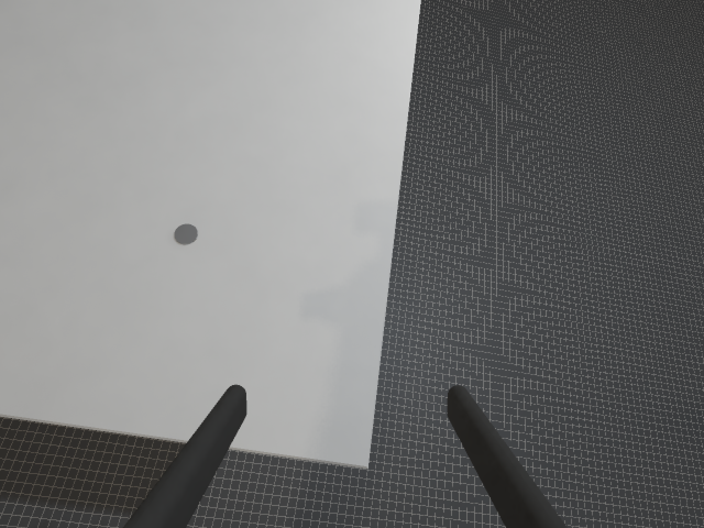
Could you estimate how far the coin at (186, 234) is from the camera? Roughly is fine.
Approximately 356 millimeters
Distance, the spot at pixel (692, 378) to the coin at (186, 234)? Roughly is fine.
Approximately 1670 millimeters
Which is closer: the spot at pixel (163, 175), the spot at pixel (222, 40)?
The spot at pixel (163, 175)
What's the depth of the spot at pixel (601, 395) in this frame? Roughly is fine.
Approximately 1200 millimeters
